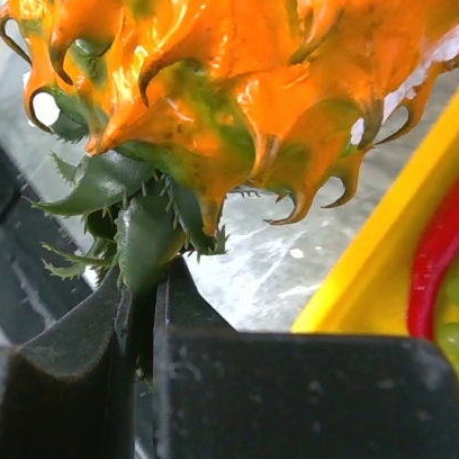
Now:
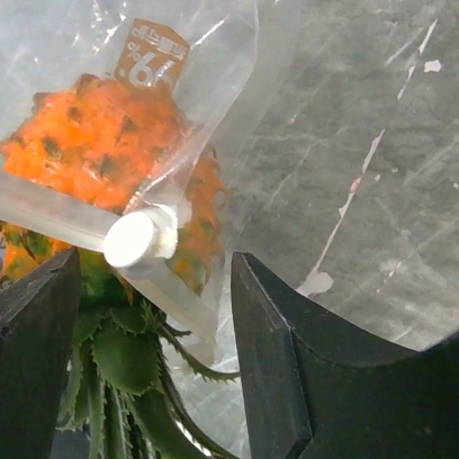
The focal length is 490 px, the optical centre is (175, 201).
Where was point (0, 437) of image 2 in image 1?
on the gripper
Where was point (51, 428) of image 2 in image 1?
on the gripper
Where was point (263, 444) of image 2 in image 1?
on the gripper
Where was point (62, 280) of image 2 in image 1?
on the gripper
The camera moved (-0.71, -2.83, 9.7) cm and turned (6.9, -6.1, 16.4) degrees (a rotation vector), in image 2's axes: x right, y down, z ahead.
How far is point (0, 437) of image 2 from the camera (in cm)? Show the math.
Match in image 1: it moves with the camera, so can't triangulate
Estimated depth ≈ 7.9 cm
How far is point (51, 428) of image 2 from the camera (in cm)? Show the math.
Match in image 1: it moves with the camera, so can't triangulate
Estimated depth ≈ 11.1 cm
